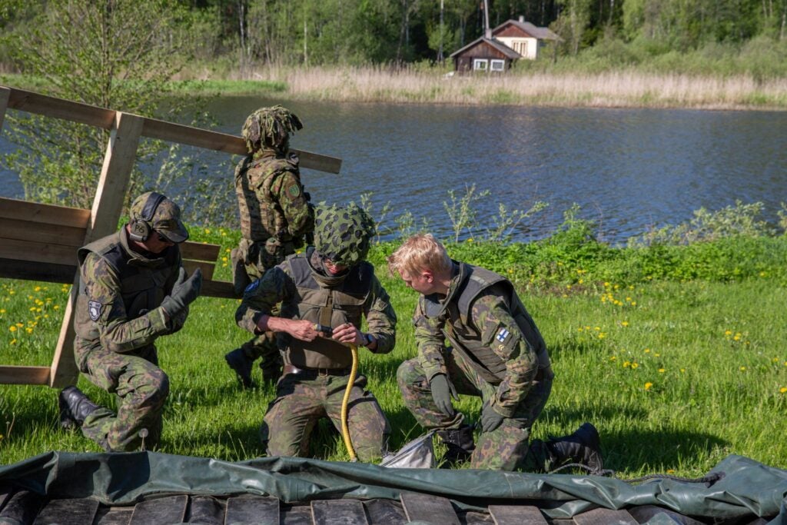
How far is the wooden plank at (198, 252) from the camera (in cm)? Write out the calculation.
Edge pixels: (180, 248), (219, 253)
Real span ~ 31.5 cm
Span in pixels = sqrt((219 - 180)**2 + (253 - 248)**2) = 39 px
Focal length ~ 860 px
Distance = focal length * real span / span in pixels = 860 * 31.5 / 39 = 694.6 cm
